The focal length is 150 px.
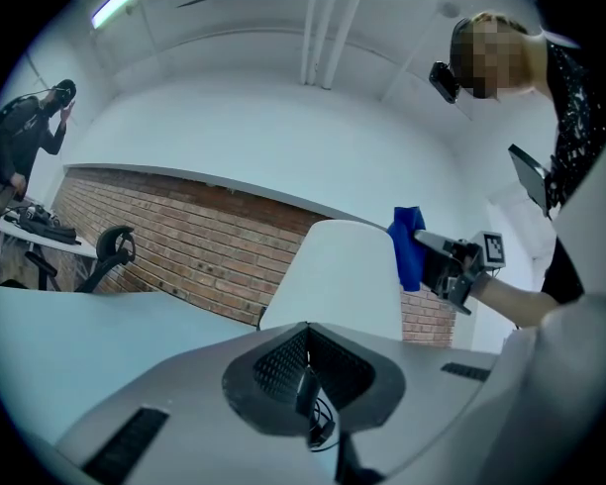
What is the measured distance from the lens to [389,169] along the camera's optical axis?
89.2 cm

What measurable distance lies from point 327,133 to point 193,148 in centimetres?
88.7

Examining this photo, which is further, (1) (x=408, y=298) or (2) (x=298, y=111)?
(2) (x=298, y=111)

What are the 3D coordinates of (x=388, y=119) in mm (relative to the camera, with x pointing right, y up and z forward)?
(825, 1220, 1107)

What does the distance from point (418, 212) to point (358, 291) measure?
218mm

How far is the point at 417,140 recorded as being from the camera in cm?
109.6

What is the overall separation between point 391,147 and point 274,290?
1.32 m

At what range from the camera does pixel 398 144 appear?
1.00 meters

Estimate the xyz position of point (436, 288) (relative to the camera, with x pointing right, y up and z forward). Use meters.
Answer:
(0.269, -0.092, 0.233)

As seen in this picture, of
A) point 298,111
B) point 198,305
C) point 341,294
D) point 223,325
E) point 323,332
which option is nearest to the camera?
point 323,332

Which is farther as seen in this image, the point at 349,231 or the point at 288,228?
the point at 288,228

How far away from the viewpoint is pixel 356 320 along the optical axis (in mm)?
143

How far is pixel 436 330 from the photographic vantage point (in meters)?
0.80

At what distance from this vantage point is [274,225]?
0.83 meters

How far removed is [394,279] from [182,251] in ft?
3.19

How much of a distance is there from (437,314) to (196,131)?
2.21 m

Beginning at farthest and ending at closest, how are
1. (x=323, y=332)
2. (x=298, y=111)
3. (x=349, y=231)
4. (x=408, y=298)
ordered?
1. (x=298, y=111)
2. (x=408, y=298)
3. (x=349, y=231)
4. (x=323, y=332)

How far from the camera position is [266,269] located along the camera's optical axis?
764mm

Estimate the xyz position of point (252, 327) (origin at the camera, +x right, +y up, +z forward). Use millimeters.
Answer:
(-250, -418, 663)

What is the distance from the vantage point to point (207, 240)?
76.1 cm

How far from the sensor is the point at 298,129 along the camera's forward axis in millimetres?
879

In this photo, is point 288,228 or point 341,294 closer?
point 341,294

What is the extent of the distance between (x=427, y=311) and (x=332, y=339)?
1234mm
